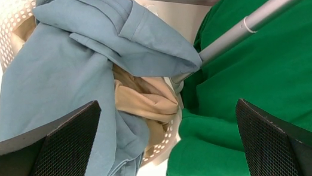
The lateral shift required before the jaws line up with the white basket at (12, 10) is 26 centimetres to the left.
In the left-right direction, the blue t-shirt at (54, 69) is displaced from the claw by 16 centimetres to the left.
From the lens, the blue t-shirt at (54, 69) is about 33 centimetres away.
